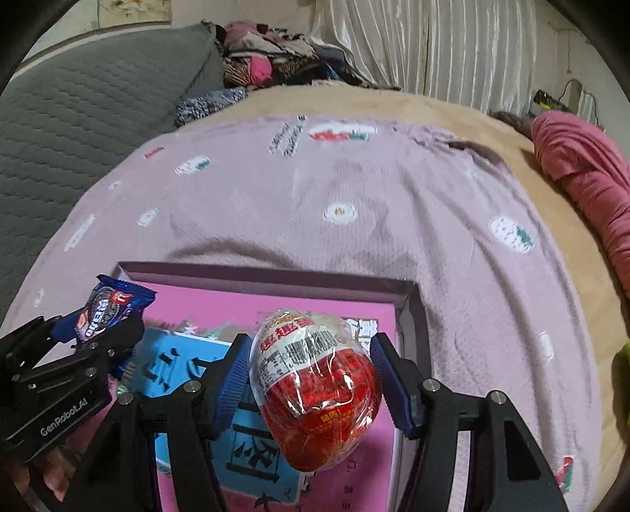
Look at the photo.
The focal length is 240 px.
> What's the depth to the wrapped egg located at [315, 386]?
roughly 8.0 cm
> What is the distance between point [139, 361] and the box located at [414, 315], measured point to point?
roughly 23.9 cm
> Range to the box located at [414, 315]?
roughly 16.8 cm
